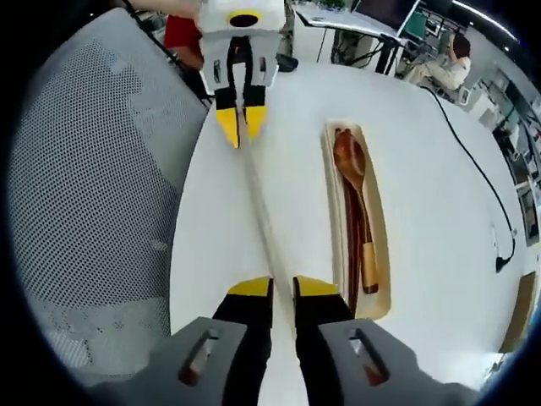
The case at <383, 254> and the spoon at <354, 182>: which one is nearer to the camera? case
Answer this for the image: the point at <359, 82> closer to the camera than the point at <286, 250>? Nope.
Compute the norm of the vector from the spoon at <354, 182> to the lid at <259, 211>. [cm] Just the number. 10.9
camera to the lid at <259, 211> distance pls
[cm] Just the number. 18.9
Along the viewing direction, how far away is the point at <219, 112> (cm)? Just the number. 16.5
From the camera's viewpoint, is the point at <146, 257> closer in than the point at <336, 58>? Yep.
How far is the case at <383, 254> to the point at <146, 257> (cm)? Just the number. 26.6
